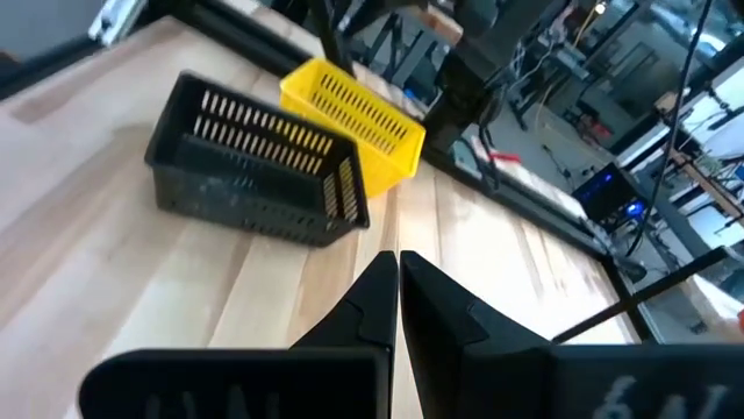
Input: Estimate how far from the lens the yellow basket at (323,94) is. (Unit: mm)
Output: 449 millimeters
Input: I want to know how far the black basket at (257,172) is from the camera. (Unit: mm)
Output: 338 millimeters
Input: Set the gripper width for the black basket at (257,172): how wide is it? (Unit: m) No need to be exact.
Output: 0.15 meters
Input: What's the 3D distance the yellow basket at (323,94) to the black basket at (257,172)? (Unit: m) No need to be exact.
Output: 0.16 meters
